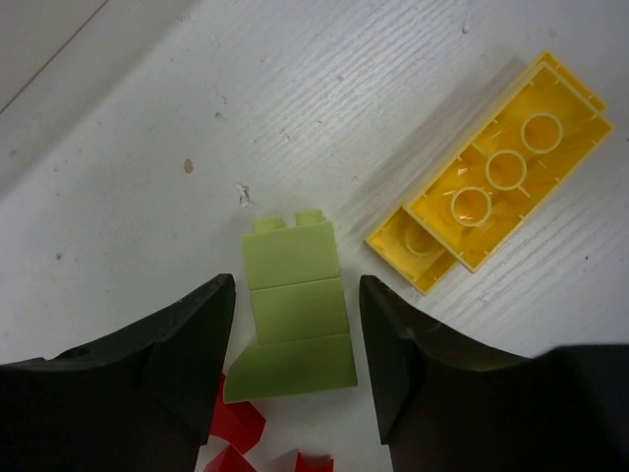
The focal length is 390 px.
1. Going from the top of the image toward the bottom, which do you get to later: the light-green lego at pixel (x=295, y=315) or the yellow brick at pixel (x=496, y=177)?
the light-green lego
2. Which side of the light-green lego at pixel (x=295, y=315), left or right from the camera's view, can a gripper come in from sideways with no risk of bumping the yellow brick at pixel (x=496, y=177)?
left
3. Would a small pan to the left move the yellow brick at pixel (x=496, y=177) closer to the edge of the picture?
yes
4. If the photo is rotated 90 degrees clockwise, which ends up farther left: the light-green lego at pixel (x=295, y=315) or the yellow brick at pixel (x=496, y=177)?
the light-green lego
